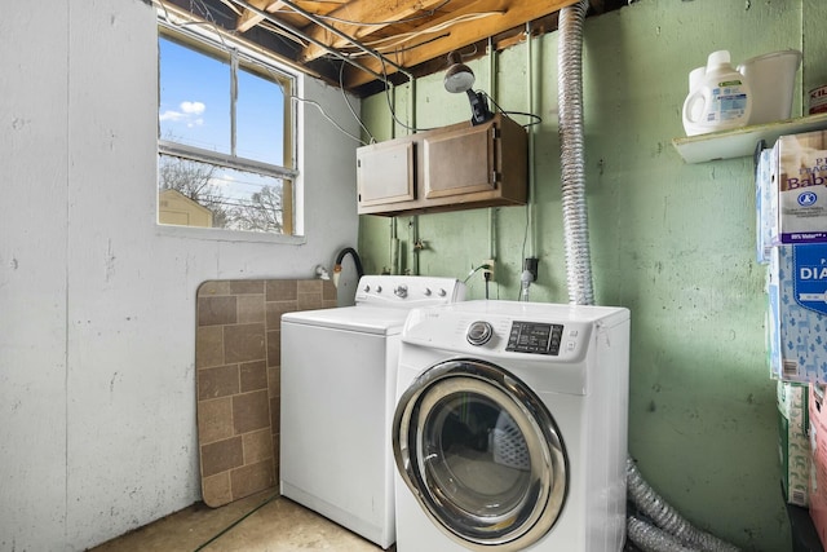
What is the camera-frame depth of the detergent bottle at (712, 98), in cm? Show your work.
Edge pixels: (716, 50), (716, 132)
Real span parallel to the image plane ≈ 27.1 cm
Apparent span = 132 − 50 = 82 px
Focal length ≈ 420 px
Distance from the camera = focal length × real span ÷ apparent span = 420 × 27.1 ÷ 82 = 138.8 cm
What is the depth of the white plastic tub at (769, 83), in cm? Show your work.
Edge pixels: (769, 52), (769, 123)
Real span parallel to the image plane ≈ 23.2 cm
Apparent span = 123 − 52 = 71 px
Distance from the camera = focal length × real span ÷ apparent span = 420 × 23.2 ÷ 71 = 137.2 cm
